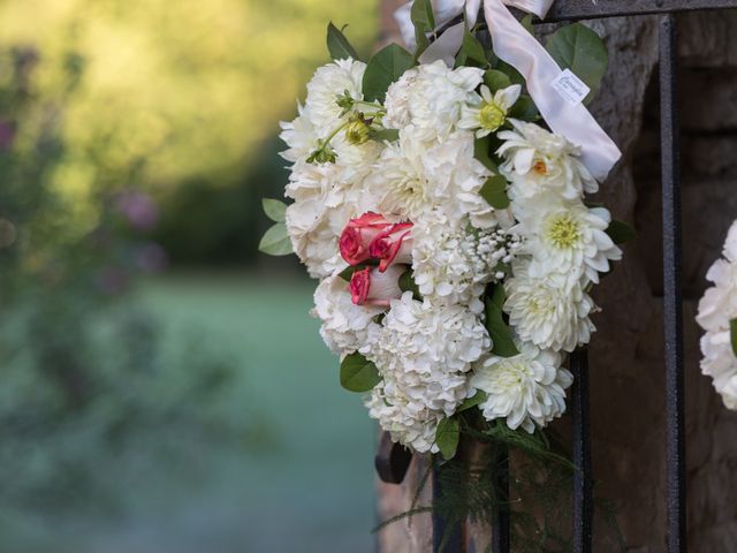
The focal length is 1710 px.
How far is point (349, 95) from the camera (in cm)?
175.6
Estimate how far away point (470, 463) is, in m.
1.780
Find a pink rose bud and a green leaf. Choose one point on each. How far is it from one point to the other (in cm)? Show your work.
Pink rose bud: at (375, 286), depth: about 172.3 cm
Green leaf: at (580, 54), depth: about 167.9 cm
Gap in the image plane: about 30.4 cm
Depth gap = 172.3 - 167.9 = 4.4 cm
Total distance = sqrt(gap in the image plane^2 + depth gap^2) = sqrt(30.4^2 + 4.4^2) = 30.7 cm
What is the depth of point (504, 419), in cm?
168.0
